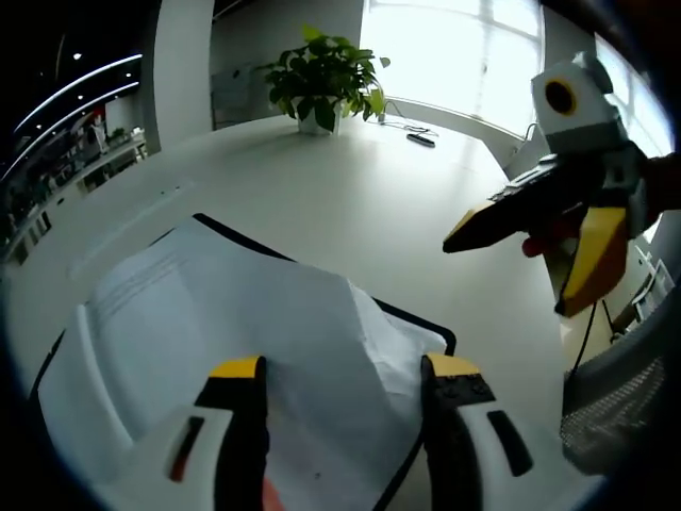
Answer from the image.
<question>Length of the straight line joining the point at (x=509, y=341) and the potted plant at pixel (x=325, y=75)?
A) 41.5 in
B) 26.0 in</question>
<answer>B)</answer>
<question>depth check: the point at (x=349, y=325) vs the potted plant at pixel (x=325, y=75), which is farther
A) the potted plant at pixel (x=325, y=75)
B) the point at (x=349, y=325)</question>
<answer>A)</answer>
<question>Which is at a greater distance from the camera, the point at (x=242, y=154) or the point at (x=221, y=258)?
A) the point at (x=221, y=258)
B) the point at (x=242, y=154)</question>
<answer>B)</answer>
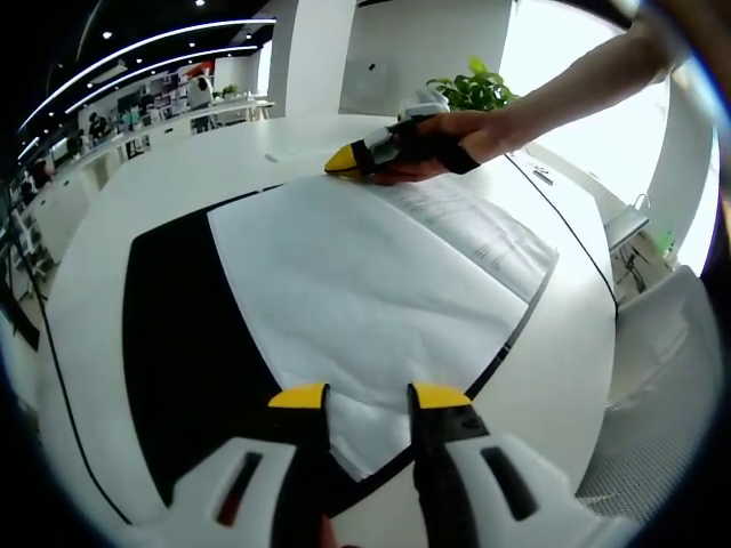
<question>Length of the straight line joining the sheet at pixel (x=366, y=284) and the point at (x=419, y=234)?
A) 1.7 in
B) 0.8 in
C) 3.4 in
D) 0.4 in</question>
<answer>C)</answer>
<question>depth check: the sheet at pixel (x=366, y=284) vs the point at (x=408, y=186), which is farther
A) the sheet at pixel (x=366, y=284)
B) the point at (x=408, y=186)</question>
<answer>B)</answer>
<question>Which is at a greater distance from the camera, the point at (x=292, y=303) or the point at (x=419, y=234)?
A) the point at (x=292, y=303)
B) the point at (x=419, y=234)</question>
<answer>B)</answer>
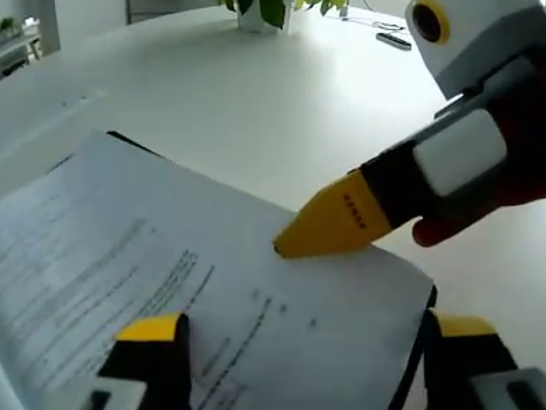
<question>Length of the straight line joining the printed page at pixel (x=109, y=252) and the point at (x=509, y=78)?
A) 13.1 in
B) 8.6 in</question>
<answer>B)</answer>
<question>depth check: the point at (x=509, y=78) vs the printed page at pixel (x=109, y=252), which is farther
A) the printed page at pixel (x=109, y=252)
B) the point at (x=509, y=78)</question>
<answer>A)</answer>
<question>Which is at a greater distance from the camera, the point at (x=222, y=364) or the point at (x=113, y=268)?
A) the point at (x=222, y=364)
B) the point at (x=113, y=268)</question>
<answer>B)</answer>
